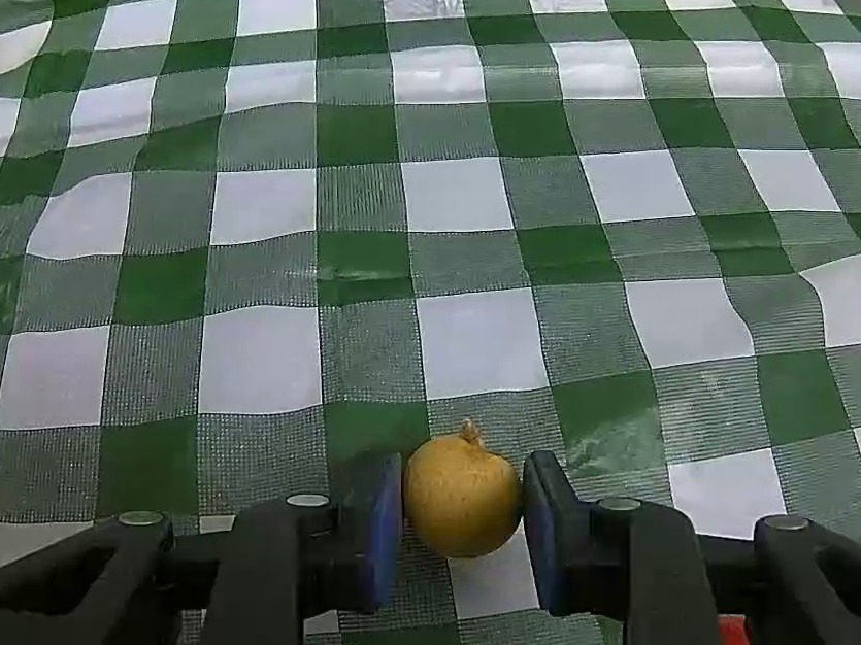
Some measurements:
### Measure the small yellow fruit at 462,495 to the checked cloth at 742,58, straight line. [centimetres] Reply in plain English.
Measured point to point, the small yellow fruit at 462,495 and the checked cloth at 742,58 are 23.4 centimetres apart.

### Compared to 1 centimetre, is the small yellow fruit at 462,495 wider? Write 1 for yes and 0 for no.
1

